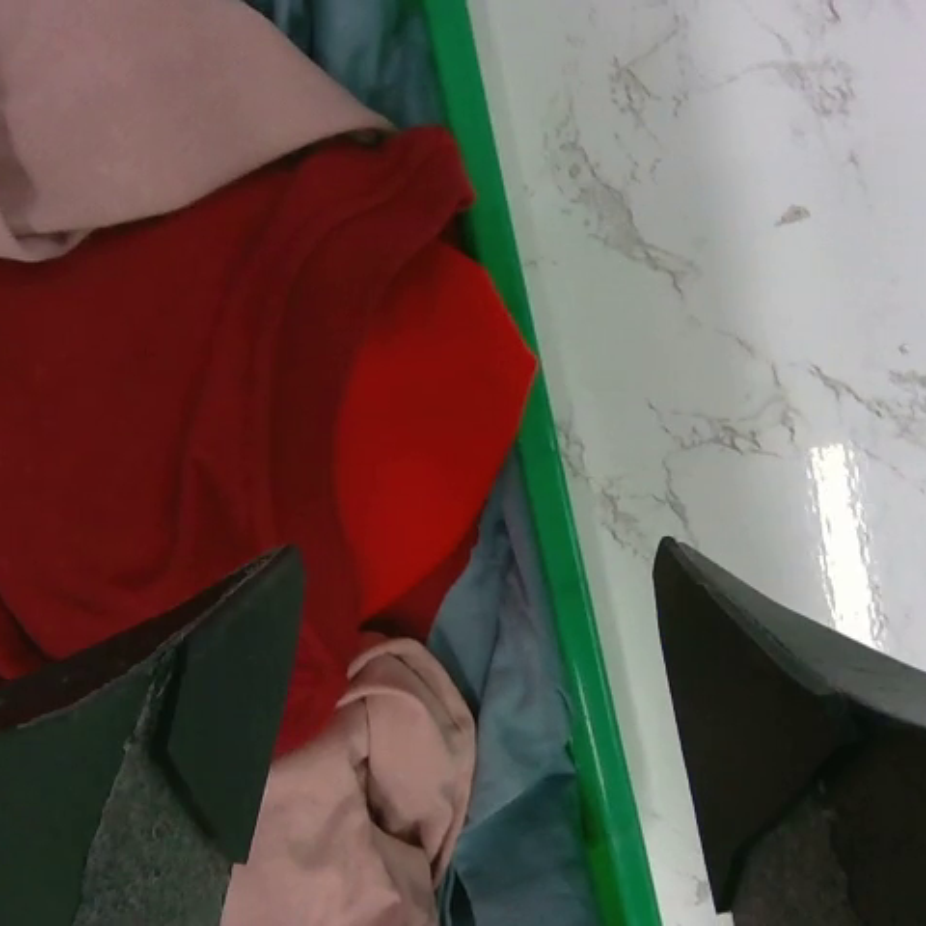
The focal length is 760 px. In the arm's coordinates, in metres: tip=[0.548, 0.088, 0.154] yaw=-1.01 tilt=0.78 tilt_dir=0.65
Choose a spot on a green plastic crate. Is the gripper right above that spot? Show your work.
Green plastic crate: pixel (612, 820)
Where the gripper would land: (505, 492)
Offset right in the image ~ 0.035 m
Offset up in the image ~ -0.104 m
Image right, in the arm's axes = (cos(yaw), sin(yaw)) = (cos(-1.01), sin(-1.01)) = (0.532, -0.847)
Image up, in the arm's axes = (-sin(yaw), cos(yaw)) = (0.847, 0.532)
Move = offset right * image right + offset up * image up = 0.035 * (0.532, -0.847) + (-0.104) * (0.847, 0.532) = (-0.069, -0.085) m
New position = tip + move = (0.548, 0.088) + (-0.069, -0.085) = (0.479, 0.003) m
Distance to move = sqrt((-0.069)**2 + (-0.085)**2) = 0.109 m
Lined up (within 0.02 m)? 0.109 >= 0.02, so no
